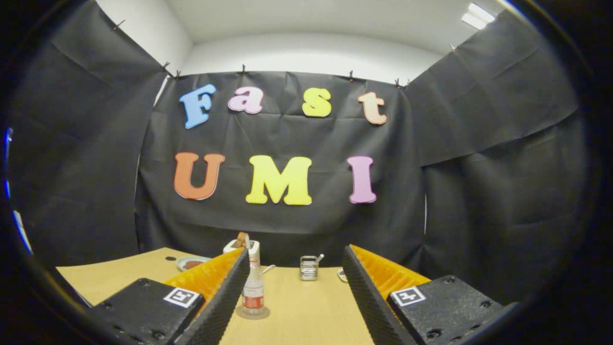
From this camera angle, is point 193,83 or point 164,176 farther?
point 193,83

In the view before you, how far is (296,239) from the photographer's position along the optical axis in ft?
3.132

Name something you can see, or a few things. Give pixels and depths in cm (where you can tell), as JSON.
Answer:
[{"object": "round coaster", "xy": [253, 313], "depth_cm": 40.0}, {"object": "shallow dish", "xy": [192, 263]}, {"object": "wooden table", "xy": [302, 332]}, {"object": "square black-and-white marker", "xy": [180, 297]}, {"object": "small metal cup", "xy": [309, 268], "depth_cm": 71.6}]

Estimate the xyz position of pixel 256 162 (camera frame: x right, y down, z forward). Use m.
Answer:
(-0.279, -0.062, 1.079)

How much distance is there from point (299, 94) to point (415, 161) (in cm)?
91.1

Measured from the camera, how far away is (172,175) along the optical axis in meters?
1.047

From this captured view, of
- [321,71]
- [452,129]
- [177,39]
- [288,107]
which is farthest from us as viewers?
[177,39]

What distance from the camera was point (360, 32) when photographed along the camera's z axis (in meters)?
1.856

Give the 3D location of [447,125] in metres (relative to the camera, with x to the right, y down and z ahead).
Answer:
(0.839, -0.315, 0.928)

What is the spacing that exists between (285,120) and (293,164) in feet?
1.096

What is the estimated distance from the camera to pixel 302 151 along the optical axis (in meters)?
1.120

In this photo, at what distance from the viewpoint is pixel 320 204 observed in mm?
1018

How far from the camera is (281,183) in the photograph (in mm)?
1047

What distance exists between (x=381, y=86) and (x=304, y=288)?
5.071 ft

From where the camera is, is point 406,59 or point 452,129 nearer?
point 452,129

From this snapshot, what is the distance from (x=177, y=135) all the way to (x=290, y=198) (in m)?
0.917

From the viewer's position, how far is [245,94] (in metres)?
1.242

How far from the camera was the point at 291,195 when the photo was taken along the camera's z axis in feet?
3.379
